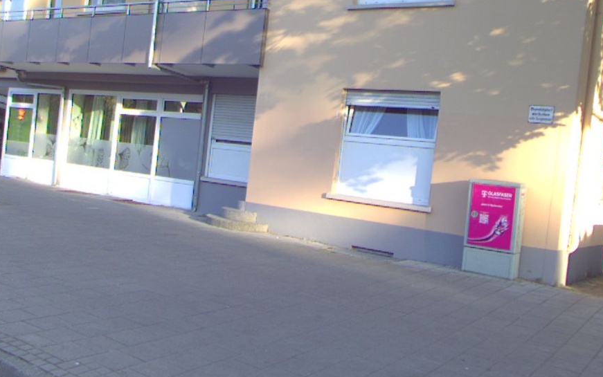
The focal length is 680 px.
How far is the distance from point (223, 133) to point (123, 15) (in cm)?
444

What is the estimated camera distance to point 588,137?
1038cm

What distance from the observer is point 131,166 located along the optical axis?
17.0 meters

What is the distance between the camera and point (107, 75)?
56.5 ft

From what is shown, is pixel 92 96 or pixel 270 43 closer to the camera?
pixel 270 43

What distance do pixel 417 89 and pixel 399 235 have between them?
2.30 m

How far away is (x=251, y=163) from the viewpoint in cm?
1288

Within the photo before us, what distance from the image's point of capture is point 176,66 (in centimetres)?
1446

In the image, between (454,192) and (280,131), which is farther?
(280,131)

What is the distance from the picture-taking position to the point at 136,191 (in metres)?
16.8

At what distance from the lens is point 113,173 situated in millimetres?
17246

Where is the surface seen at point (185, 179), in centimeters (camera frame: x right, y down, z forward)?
(-276, -21, 1597)

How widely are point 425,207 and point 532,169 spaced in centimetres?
176

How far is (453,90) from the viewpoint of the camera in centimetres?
1085

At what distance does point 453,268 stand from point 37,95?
1341cm

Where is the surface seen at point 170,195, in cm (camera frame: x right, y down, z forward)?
(-315, 15, 1618)

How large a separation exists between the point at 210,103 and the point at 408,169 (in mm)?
5691

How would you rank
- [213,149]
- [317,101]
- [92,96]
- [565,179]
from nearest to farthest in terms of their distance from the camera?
[565,179] < [317,101] < [213,149] < [92,96]

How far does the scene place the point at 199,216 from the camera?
14550 mm

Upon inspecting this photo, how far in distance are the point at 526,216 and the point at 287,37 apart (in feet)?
17.2

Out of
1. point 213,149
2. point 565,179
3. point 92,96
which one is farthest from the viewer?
point 92,96

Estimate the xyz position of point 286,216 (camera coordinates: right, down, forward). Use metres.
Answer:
(-0.28, 0.48, 12.44)

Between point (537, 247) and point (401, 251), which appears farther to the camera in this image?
point (401, 251)
